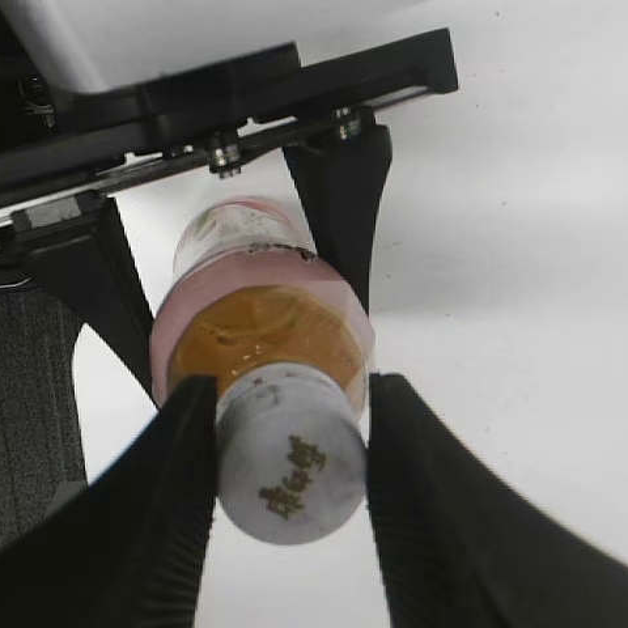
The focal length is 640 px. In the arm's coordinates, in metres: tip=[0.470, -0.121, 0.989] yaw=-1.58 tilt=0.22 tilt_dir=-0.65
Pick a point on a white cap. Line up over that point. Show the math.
White cap: at (289, 471)
Where the gripper would land: (295, 424)
Error right in the image ≈ -0.002 m
Error up in the image ≈ -0.006 m
Image right, in the arm's axes = (cos(yaw), sin(yaw)) = (cos(-1.58), sin(-1.58)) = (-0.009, -1.000)
Image up, in the arm's axes = (-sin(yaw), cos(yaw)) = (1.000, -0.009)
Move = error right × image right + error up × image up = -0.002 × (-0.009, -1.000) + (-0.006) × (1.000, -0.009) = (-0.006, 0.002) m
Goal = tip + move = (0.470, -0.121) + (-0.006, 0.002) = (0.464, -0.119) m
Distance to move = √((-0.006)² + 0.002²) = 0.006 m
Lined up already (within 0.02 m)? 0.006 < 0.02, so yes
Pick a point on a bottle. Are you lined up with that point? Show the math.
Bottle: at (259, 314)
Where the gripper would land: (295, 424)
Error right in the image ≈ -0.003 m
Error up in the image ≈ 0.011 m
Image right, in the arm's axes = (cos(yaw), sin(yaw)) = (cos(-1.58), sin(-1.58)) = (-0.009, -1.000)
Image up, in the arm's axes = (-sin(yaw), cos(yaw)) = (1.000, -0.009)
Move = error right × image right + error up × image up = -0.003 × (-0.009, -1.000) + 0.011 × (1.000, -0.009) = (0.011, 0.003) m
Goal = tip + move = (0.470, -0.121) + (0.011, 0.003) = (0.481, -0.118) m
Distance to move = √(0.011² + 0.003²) = 0.011 m
Lined up (within 0.02 m)? 0.011 < 0.02, so yes
